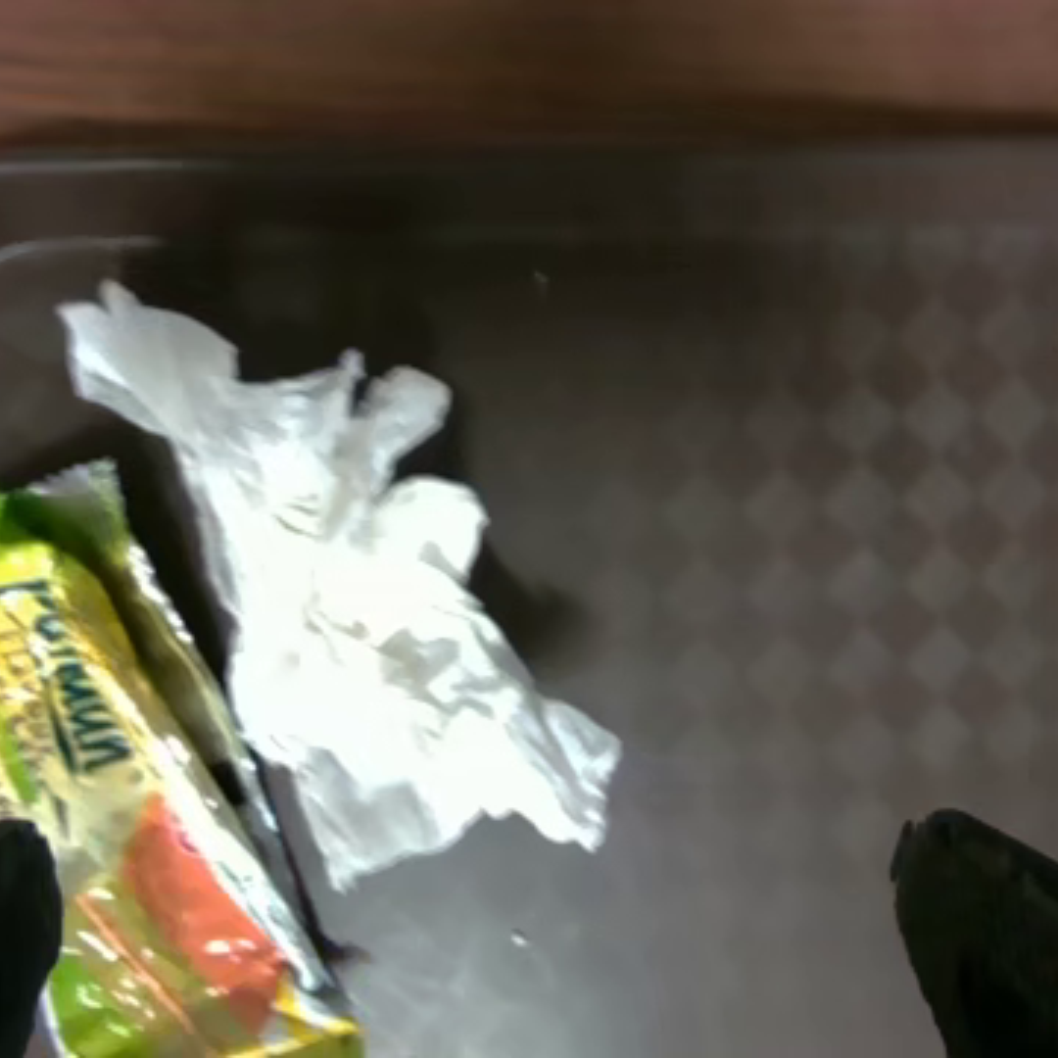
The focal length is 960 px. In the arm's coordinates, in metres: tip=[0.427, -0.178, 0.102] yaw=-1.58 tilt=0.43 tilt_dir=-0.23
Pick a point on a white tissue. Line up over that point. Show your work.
White tissue: at (389, 703)
Where the gripper would land: (421, 703)
Error right in the image ≈ -0.006 m
Error up in the image ≈ -0.001 m
Image right, in the arm's axes = (cos(yaw), sin(yaw)) = (cos(-1.58), sin(-1.58)) = (-0.009, -1.000)
Image up, in the arm's axes = (-sin(yaw), cos(yaw)) = (1.000, -0.009)
Move = error right × image right + error up × image up = -0.006 × (-0.009, -1.000) + (-0.001) × (1.000, -0.009) = (-0.001, 0.006) m
Target = tip + move = (0.427, -0.178) + (-0.001, 0.006) = (0.426, -0.172) m
Distance to move = √((-0.001)² + 0.006²) = 0.006 m
Lined up before the move (within 0.02 m)? 0.006 < 0.02, so yes
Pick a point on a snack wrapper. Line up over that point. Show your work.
Snack wrapper: at (186, 971)
Where the gripper would land: (421, 703)
Error right in the image ≈ -0.045 m
Error up in the image ≈ -0.057 m
Image right, in the arm's axes = (cos(yaw), sin(yaw)) = (cos(-1.58), sin(-1.58)) = (-0.009, -1.000)
Image up, in the arm's axes = (-sin(yaw), cos(yaw)) = (1.000, -0.009)
Move = error right × image right + error up × image up = -0.045 × (-0.009, -1.000) + (-0.057) × (1.000, -0.009) = (-0.057, 0.046) m
Target = tip + move = (0.427, -0.178) + (-0.057, 0.046) = (0.370, -0.132) m
Distance to move = √((-0.057)² + 0.046²) = 0.073 m
Lined up before the move (within 0.02 m)? 0.073 ≥ 0.02, so no
